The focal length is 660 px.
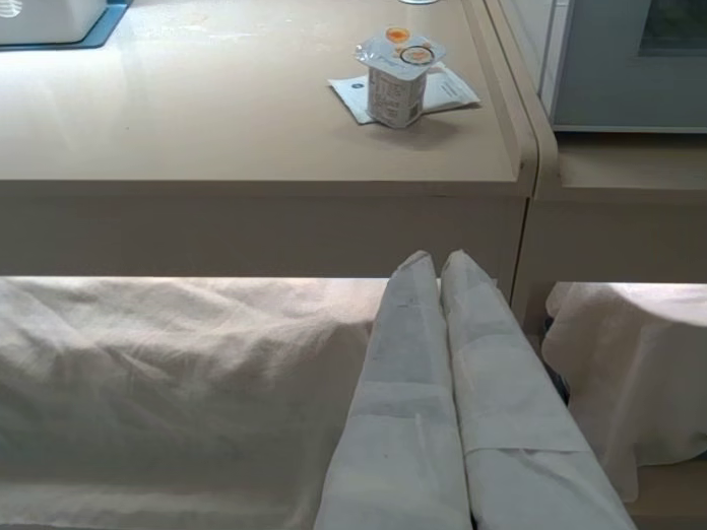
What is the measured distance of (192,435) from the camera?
2.795 ft

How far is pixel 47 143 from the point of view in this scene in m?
0.590

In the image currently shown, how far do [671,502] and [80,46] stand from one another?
0.927 metres

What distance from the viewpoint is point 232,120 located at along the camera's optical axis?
623 mm

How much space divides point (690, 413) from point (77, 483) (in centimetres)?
80.9

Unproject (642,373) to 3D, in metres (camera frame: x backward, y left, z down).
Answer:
(-0.798, -0.359, 0.135)

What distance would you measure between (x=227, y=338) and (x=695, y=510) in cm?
65.4

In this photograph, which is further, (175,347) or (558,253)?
(175,347)

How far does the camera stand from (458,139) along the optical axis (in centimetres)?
58.3

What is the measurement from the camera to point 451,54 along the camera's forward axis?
2.469 feet

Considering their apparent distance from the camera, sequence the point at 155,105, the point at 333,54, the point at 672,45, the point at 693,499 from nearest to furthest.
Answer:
the point at 672,45, the point at 155,105, the point at 333,54, the point at 693,499

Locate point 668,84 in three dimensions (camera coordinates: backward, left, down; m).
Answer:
(-0.548, -0.262, -0.149)

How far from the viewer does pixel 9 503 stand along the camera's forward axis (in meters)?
0.866

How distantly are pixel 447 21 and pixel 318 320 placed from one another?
0.408 m

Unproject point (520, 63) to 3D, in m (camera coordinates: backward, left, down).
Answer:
(-0.655, -0.164, -0.196)

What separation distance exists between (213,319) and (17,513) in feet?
1.194

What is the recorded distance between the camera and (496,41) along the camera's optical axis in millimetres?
715

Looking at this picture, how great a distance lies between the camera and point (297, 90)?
674mm

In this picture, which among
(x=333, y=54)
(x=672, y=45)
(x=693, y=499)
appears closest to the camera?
(x=672, y=45)

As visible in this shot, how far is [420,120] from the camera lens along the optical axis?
0.618m

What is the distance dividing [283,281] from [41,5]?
413 mm

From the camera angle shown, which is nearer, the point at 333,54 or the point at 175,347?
the point at 333,54

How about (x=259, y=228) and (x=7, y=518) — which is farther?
(x=7, y=518)
